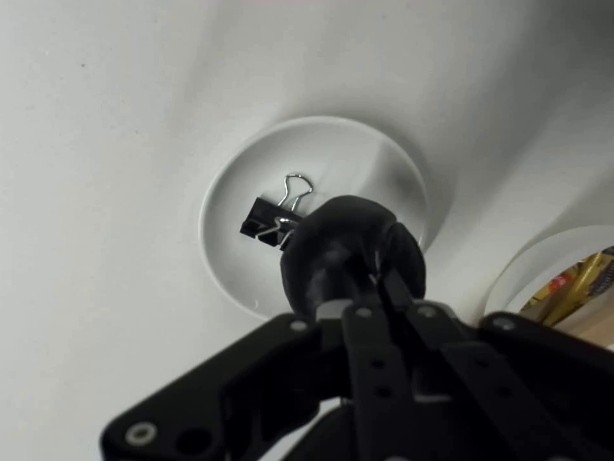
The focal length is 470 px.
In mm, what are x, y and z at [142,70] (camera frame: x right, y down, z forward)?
(-77, -75, 216)

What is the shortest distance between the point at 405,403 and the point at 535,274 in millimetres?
192

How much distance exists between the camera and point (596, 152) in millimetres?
272

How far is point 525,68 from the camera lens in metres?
0.243

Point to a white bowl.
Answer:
(534,262)

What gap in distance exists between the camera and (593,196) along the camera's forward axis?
286 millimetres

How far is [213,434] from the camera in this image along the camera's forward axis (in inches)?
3.39

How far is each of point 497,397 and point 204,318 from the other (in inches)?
8.73

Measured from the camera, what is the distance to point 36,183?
0.234 m

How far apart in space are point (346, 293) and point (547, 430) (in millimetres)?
88

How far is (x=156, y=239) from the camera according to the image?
257mm

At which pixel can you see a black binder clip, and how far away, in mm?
(261, 221), 253 mm

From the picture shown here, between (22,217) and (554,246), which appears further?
(554,246)

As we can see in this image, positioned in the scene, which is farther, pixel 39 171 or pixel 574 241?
pixel 574 241

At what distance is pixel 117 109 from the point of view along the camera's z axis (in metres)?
0.222

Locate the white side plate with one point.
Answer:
(236, 260)

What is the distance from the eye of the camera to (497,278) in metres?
0.304

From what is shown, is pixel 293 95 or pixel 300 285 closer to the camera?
pixel 300 285

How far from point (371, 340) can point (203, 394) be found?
0.134 ft

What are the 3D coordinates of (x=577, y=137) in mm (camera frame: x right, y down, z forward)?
(148, -51, 266)
